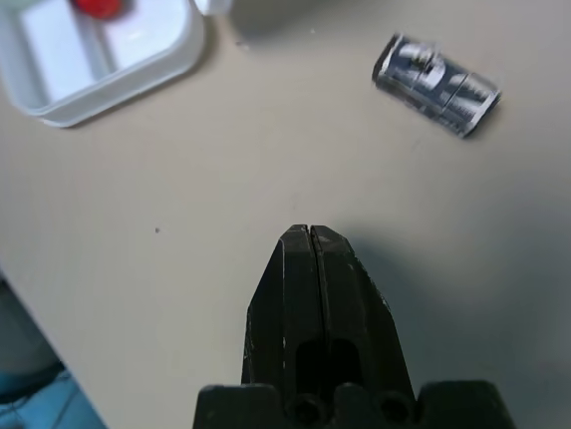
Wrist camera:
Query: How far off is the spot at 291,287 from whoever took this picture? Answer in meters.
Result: 0.094 meters
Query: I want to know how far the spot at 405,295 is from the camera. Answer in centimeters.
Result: 15.0 centimeters
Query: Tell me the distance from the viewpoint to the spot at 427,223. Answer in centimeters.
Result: 15.0 centimeters
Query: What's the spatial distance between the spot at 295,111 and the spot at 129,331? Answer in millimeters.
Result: 116 millimeters
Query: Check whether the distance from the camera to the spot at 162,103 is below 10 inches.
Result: yep
